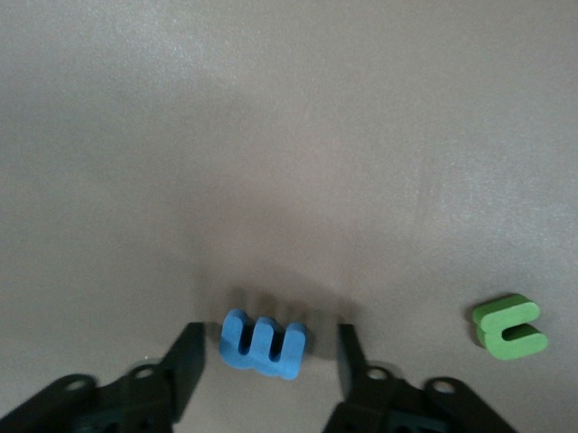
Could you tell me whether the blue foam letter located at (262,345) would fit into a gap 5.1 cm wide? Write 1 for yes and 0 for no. 1
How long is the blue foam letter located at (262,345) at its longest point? Approximately 3.5 cm.
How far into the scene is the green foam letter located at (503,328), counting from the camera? Approximately 14.4 cm.
